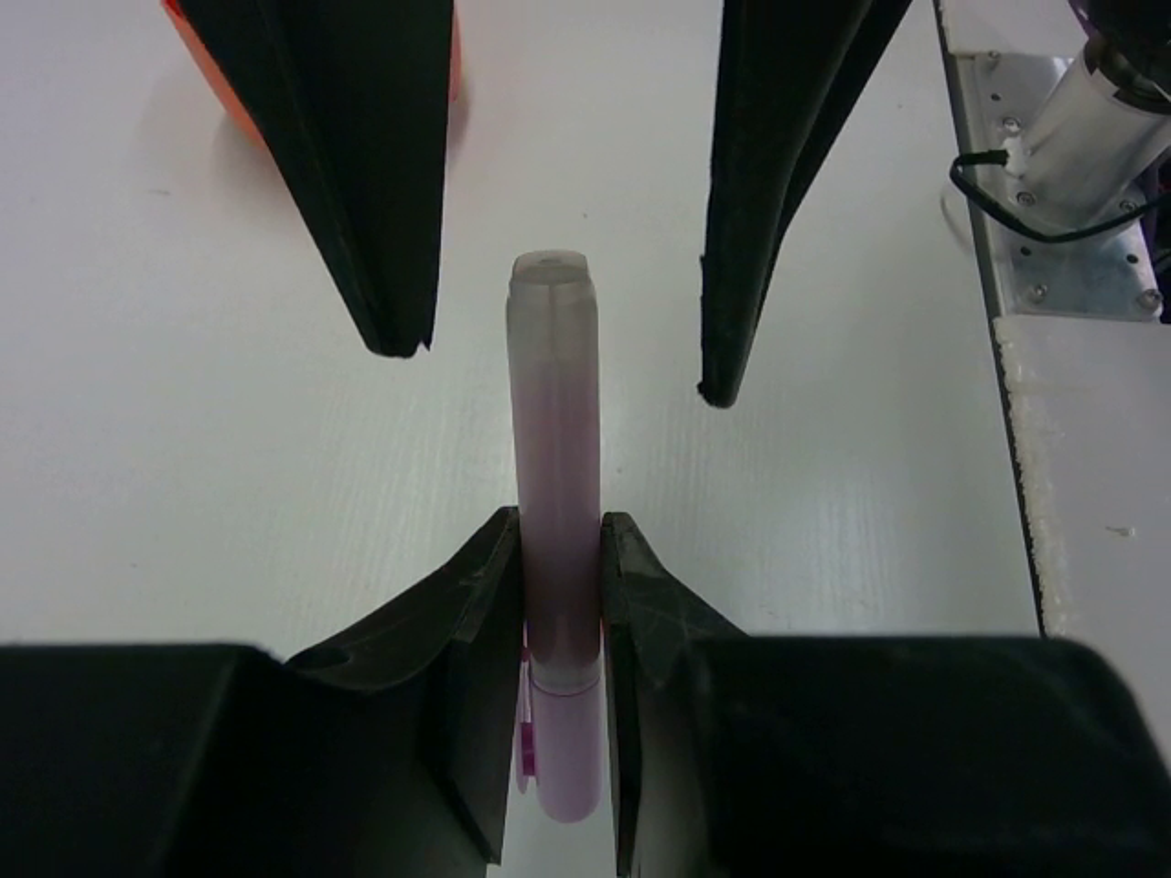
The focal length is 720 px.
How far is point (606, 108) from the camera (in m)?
0.45
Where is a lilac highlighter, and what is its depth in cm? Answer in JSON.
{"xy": [551, 291], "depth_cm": 10.7}
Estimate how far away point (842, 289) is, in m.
0.40
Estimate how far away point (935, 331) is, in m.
0.39
